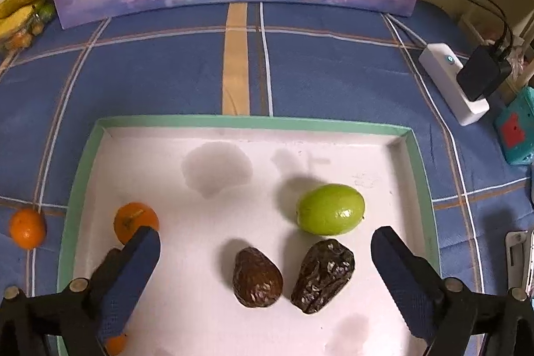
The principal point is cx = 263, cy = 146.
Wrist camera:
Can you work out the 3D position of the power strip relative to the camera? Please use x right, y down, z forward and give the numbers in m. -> (0.230, -0.082, 0.259)
